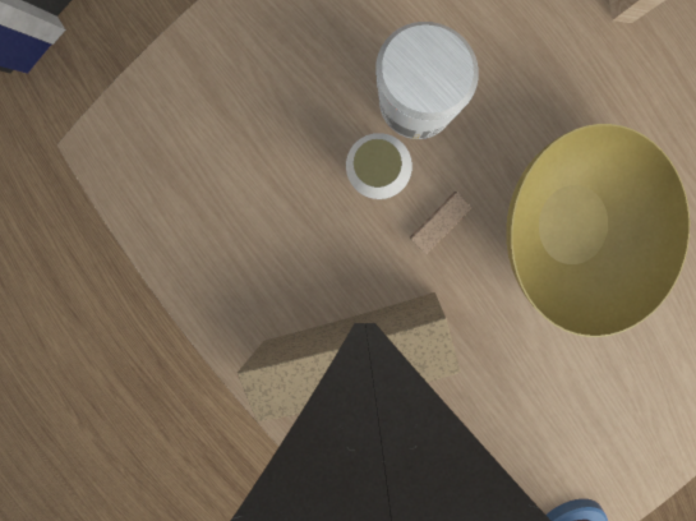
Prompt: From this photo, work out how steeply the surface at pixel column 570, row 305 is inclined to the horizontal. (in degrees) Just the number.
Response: 54

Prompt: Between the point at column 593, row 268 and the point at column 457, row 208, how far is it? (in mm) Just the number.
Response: 145

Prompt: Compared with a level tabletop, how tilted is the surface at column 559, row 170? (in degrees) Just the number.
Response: 39

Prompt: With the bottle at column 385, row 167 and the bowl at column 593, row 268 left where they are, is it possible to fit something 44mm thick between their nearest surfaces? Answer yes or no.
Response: Yes

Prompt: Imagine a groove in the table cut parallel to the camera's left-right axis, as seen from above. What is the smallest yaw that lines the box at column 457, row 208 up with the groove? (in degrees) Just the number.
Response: 45

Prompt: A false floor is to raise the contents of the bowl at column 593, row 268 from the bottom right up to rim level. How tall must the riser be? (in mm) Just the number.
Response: 72

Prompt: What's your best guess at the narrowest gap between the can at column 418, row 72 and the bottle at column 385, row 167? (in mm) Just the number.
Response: 12

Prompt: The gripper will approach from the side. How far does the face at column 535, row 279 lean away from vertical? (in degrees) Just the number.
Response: 43

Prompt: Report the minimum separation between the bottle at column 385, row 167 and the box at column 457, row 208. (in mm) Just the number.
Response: 36

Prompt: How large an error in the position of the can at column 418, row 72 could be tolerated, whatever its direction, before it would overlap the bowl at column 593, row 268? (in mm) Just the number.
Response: 67

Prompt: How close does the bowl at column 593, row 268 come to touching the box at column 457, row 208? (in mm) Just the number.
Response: 35

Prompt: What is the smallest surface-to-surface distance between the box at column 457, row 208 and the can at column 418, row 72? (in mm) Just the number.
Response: 52

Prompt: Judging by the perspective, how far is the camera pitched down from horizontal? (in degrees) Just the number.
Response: 79

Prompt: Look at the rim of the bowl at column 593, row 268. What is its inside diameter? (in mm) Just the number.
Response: 163

